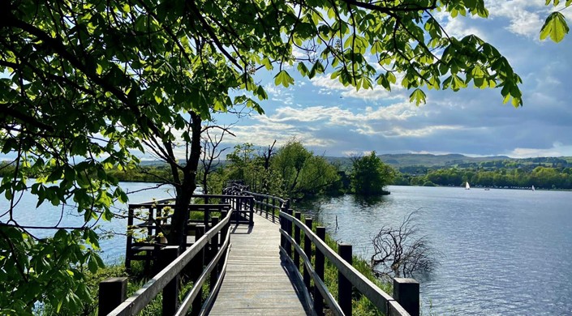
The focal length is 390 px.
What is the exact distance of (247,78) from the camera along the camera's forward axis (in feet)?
14.3

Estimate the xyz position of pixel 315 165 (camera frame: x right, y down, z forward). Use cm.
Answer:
(439, 116, 5847)

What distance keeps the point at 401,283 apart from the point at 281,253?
7.84 meters

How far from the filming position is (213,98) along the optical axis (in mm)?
4020

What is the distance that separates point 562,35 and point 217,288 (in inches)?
219

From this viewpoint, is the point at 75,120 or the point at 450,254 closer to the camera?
the point at 75,120

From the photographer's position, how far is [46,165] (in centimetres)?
441

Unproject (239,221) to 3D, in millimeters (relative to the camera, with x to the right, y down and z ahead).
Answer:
(-1947, 2681, 16359)

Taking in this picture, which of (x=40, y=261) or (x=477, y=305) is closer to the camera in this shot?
(x=40, y=261)

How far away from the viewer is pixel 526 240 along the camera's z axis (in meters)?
29.5

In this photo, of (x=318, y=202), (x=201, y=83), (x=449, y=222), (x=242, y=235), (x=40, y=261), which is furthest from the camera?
(x=318, y=202)

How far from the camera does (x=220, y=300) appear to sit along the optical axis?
5.86 meters

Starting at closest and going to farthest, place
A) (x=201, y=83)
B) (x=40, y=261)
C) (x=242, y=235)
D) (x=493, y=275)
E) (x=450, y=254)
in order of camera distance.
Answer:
(x=40, y=261)
(x=201, y=83)
(x=242, y=235)
(x=493, y=275)
(x=450, y=254)

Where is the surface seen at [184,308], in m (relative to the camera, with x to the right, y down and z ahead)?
(-0.96, 1.43, 3.69)

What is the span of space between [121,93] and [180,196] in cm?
481

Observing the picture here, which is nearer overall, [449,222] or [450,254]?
[450,254]

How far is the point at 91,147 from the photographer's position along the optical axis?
389 cm

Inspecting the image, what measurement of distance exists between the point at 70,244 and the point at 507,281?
19.4m

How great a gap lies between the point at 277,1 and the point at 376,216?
40.3 meters

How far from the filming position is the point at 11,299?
9.37 ft

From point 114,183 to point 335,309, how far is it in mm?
2399

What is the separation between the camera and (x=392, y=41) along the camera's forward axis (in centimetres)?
436

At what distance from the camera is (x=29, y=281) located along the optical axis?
287 cm
